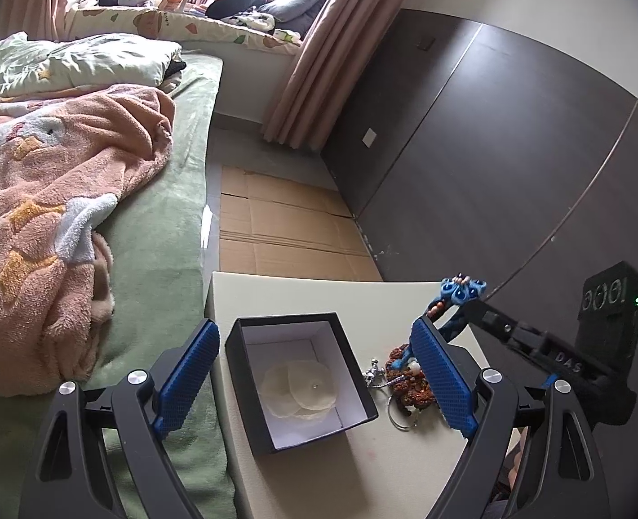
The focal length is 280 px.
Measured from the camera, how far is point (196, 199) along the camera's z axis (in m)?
0.41

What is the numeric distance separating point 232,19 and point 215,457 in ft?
6.33

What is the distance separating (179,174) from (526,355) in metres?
0.52

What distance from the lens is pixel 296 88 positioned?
1342mm

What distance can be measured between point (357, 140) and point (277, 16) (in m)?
1.00

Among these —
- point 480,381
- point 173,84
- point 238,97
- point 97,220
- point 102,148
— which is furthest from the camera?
point 238,97

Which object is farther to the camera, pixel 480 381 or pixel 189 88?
pixel 189 88

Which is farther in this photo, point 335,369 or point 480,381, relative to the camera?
point 335,369

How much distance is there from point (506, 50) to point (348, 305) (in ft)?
3.69

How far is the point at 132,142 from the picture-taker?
34.3 centimetres

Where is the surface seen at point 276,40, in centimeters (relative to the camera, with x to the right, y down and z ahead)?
(-23.9, -125.2, 120.6)

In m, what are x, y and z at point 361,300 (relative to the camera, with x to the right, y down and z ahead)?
(0.063, 0.061, 0.404)

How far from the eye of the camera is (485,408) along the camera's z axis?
6.4 centimetres

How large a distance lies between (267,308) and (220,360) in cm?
9.1

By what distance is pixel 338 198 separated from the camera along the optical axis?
1.56 m

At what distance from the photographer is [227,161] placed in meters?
1.32

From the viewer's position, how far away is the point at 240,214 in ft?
3.64

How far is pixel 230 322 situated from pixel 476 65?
4.019 feet

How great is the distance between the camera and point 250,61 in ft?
4.15

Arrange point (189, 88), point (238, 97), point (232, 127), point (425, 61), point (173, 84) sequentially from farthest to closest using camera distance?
point (232, 127), point (238, 97), point (425, 61), point (189, 88), point (173, 84)

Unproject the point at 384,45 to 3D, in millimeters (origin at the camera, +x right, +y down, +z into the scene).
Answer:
(411, -1291, 1277)

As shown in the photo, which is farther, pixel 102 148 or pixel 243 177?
pixel 243 177

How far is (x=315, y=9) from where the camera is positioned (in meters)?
1.24
